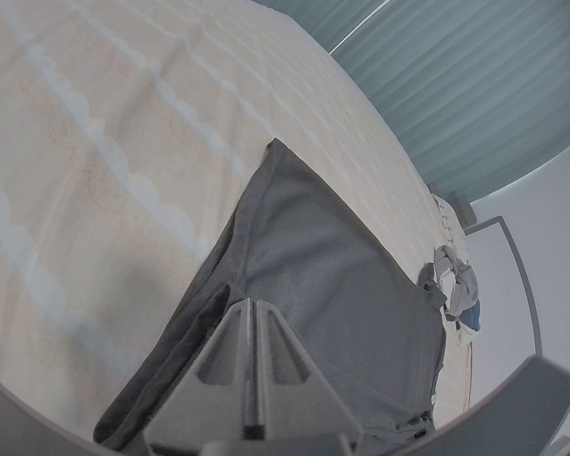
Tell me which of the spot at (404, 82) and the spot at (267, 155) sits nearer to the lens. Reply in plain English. It's the spot at (267, 155).
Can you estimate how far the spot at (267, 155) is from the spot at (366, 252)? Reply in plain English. Straight line: 0.166 m.
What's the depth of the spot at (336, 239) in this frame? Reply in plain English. Around 0.210 m.
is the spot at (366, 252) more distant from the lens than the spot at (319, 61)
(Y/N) N
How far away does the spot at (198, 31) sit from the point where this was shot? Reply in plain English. I'd say 0.183 m.
